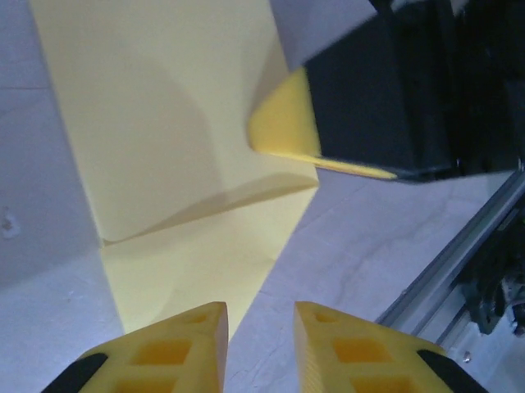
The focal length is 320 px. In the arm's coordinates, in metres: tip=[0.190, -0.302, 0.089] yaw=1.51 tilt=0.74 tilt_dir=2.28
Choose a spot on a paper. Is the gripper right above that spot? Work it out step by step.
Paper: at (161, 81)
Spot straight below the gripper: (176, 276)
Gap right in the image ≈ -0.009 m
Gap up in the image ≈ 0.092 m
Image right, in the arm's axes = (cos(yaw), sin(yaw)) = (cos(1.51), sin(1.51)) = (0.061, 0.998)
Image up, in the arm's axes = (-sin(yaw), cos(yaw)) = (-0.998, 0.061)
Move = gap right · image right + gap up · image up = -0.009 · (0.061, 0.998) + 0.092 · (-0.998, 0.061) = (-0.092, -0.003) m
New position = tip + move = (0.190, -0.302) + (-0.092, -0.003) = (0.098, -0.305) m
Distance to move = √((-0.092)² + (-0.003)²) = 0.092 m
Lined up (within 0.02 m)? 0.092 ≥ 0.02, so no
